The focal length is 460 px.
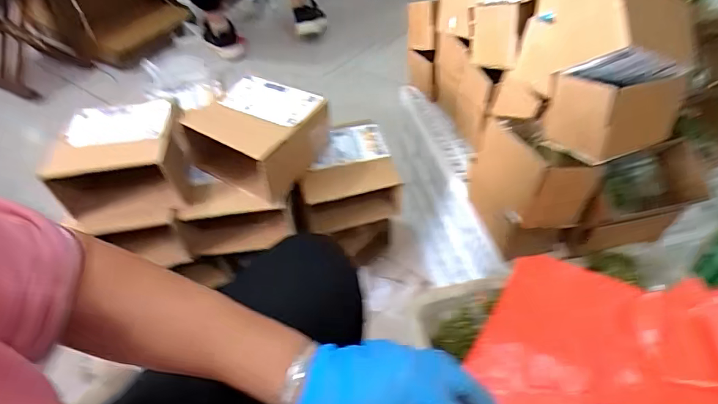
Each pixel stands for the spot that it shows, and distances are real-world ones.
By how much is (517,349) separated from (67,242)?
40.0 cm

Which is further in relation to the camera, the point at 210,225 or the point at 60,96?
the point at 60,96

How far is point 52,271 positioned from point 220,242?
1.210 ft

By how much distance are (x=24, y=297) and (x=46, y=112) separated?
1679 millimetres

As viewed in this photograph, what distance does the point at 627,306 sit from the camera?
47.4 cm

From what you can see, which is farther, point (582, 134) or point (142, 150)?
point (142, 150)

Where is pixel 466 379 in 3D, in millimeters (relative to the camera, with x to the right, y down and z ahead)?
(80, 131, 338)

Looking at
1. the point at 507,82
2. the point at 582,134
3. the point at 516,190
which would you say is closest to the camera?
the point at 582,134

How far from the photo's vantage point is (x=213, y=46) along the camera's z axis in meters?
1.664

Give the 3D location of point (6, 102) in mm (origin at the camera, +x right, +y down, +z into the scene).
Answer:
(-1270, -358, 1651)

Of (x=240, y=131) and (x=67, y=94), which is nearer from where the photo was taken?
(x=240, y=131)

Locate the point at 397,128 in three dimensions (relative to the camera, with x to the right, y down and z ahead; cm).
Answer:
(8.0, -15.2, 94.3)

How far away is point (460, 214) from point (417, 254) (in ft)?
0.861

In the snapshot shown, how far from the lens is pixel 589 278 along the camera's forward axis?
1.602ft

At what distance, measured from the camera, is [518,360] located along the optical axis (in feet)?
1.455

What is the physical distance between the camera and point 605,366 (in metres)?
0.442

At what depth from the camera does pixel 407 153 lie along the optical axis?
93.2cm

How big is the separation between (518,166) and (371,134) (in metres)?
0.267

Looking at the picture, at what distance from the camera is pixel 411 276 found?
38.19 inches

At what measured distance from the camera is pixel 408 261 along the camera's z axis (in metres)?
0.985

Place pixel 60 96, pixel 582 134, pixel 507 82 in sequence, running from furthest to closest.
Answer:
pixel 60 96 → pixel 507 82 → pixel 582 134

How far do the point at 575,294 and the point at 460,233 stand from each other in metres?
0.295

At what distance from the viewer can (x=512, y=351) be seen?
447 mm
